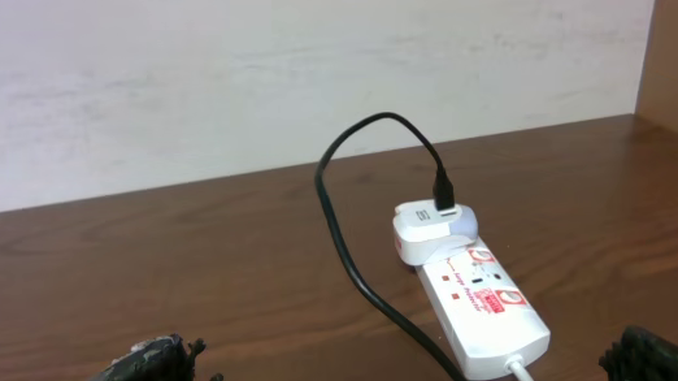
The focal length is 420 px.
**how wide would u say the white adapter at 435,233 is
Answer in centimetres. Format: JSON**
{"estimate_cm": 6.8}

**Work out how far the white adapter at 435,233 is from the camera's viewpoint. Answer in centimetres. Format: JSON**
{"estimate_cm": 34.1}

